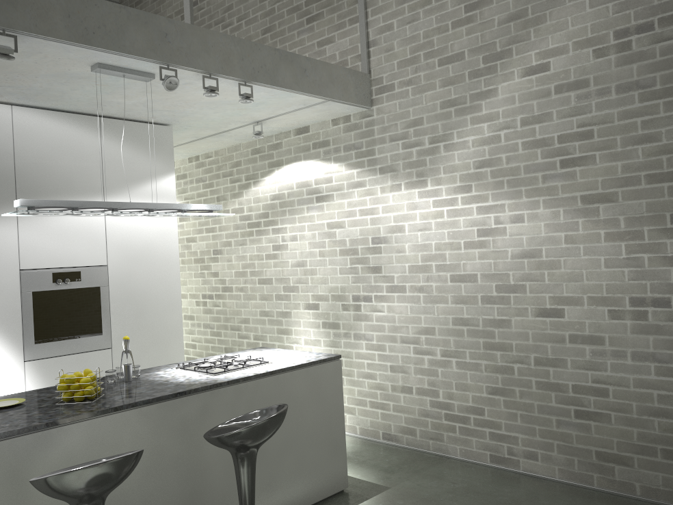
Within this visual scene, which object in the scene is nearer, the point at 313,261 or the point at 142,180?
the point at 142,180

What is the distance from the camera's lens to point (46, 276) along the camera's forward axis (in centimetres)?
474

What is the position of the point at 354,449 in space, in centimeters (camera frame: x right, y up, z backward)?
(16, -172, -530)

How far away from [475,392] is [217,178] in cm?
385

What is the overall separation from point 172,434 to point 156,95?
260 centimetres

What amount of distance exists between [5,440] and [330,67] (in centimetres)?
362

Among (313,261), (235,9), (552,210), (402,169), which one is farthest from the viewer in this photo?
(235,9)

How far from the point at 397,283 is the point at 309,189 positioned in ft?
4.55

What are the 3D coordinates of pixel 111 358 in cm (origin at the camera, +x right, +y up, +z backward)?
(-190, -90, -510)

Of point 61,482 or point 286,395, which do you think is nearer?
point 61,482

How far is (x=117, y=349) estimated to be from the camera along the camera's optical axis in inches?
203

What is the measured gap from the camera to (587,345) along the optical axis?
4187mm

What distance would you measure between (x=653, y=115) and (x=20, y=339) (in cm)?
472

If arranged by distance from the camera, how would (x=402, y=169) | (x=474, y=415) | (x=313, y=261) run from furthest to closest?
(x=313, y=261)
(x=402, y=169)
(x=474, y=415)

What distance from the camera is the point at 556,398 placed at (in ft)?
14.3

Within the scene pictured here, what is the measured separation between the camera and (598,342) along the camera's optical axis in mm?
4135

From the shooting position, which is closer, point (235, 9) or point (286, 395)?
point (286, 395)

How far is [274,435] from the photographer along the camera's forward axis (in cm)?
391

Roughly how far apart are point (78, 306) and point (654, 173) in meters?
4.35

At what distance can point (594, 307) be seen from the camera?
415cm

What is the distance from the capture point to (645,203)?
3907mm

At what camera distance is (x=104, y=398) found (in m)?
3.34

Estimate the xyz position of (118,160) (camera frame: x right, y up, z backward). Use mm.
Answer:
(-1886, 797, -5231)
